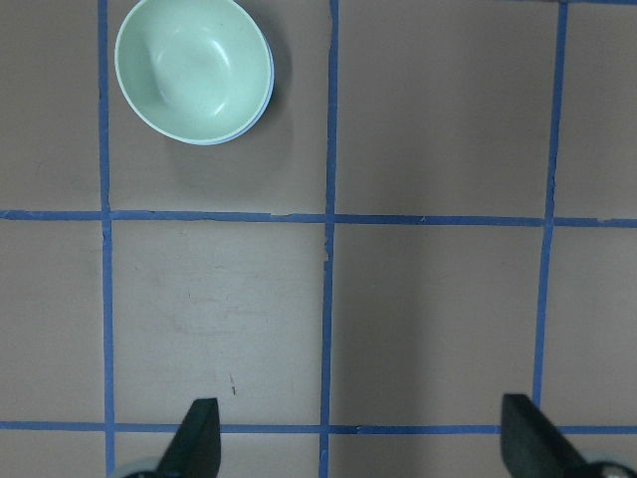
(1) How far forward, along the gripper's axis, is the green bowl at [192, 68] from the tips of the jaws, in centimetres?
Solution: Around 34.2 cm forward.
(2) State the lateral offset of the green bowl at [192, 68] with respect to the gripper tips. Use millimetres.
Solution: 148 mm left, approximately.
